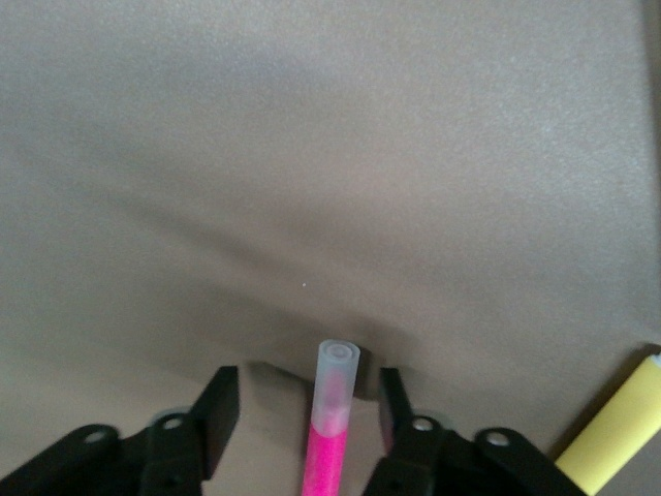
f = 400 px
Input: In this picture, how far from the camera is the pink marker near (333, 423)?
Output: 15.9 centimetres
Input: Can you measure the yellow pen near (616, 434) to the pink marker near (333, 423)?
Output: 10.4 centimetres
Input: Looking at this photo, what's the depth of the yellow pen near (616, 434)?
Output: 14.4 centimetres
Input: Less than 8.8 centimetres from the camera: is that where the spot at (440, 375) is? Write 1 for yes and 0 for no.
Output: 0
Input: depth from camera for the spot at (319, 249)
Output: 14.5 centimetres
